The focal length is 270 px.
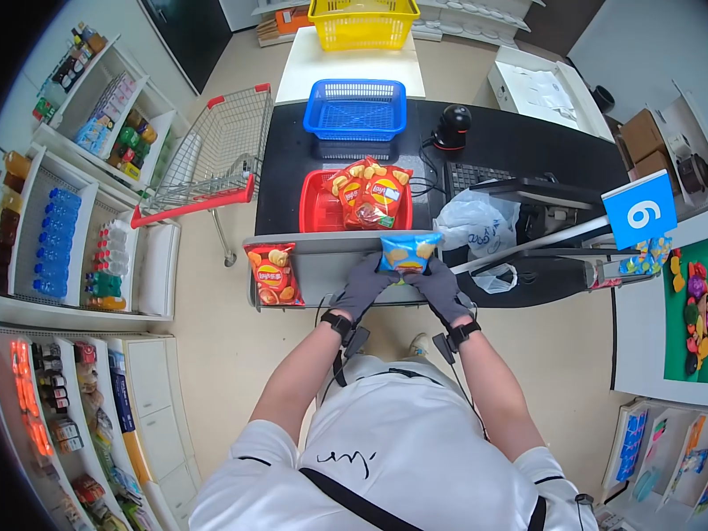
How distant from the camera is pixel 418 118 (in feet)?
2.703

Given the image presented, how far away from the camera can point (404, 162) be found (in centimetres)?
79.4

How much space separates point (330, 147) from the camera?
0.808 m

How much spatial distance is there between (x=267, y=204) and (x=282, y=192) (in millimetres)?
59

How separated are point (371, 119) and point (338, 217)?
36.1cm

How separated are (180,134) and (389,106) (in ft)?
5.562

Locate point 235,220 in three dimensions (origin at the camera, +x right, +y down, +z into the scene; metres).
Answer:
(-0.720, -0.270, 1.520)

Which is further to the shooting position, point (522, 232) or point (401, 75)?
point (401, 75)

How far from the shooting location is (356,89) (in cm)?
80.1

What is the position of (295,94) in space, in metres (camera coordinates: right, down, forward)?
(-0.229, -0.612, 0.829)

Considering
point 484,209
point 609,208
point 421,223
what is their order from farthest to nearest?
point 421,223, point 484,209, point 609,208

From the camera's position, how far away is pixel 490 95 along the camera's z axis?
3.972 feet

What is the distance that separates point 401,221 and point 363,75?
60.7 centimetres

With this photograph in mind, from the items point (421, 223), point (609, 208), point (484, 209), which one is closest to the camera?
point (609, 208)

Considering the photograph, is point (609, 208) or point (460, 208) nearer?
point (609, 208)

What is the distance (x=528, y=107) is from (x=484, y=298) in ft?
3.388

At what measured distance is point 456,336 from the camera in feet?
1.637

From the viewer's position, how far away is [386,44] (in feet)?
2.763

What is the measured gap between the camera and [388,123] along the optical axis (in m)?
0.787

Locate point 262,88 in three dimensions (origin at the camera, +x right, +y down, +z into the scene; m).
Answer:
(-0.483, -0.877, 1.098)

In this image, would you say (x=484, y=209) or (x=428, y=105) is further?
(x=428, y=105)

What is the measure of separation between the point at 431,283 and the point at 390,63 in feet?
2.903

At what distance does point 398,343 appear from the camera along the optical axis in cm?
144.7
